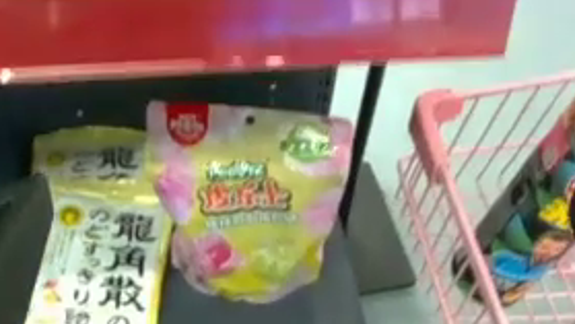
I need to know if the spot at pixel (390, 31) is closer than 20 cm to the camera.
no
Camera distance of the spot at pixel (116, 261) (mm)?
around 651 mm
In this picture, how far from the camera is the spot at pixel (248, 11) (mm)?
around 309 mm
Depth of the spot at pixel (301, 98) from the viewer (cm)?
around 79.4 cm
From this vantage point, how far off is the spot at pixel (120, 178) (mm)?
around 719 mm
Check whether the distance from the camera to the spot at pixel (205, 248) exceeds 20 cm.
yes
